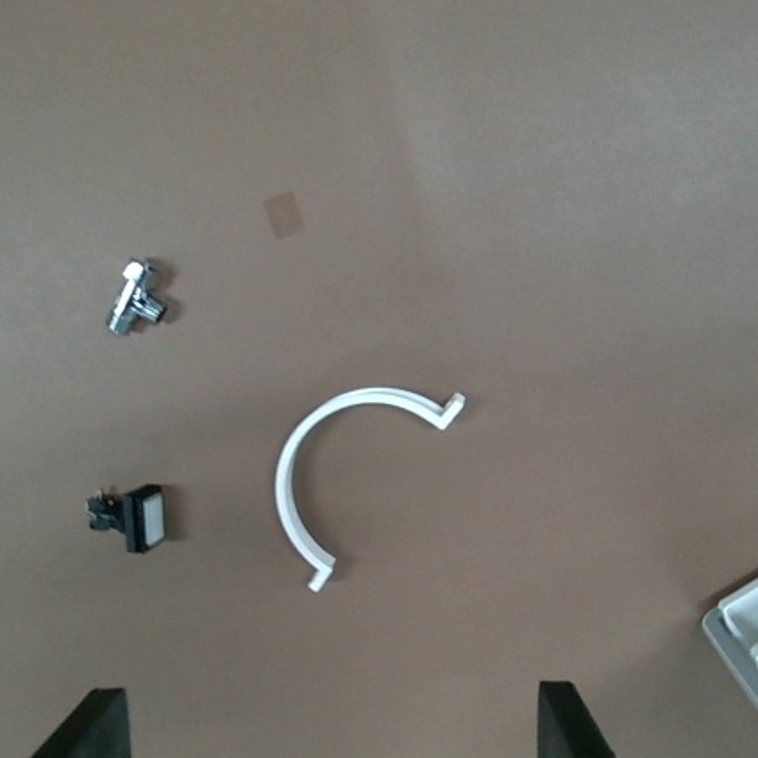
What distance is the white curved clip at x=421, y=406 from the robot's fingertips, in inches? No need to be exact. Roughly 15 inches
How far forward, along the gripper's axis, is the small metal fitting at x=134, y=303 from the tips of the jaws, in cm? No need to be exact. Roughly 38 centimeters
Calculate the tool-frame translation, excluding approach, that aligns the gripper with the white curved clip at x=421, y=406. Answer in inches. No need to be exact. 2 inches to the right; 2 inches up
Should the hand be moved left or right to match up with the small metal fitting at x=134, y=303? Left
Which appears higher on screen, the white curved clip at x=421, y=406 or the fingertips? The white curved clip at x=421, y=406
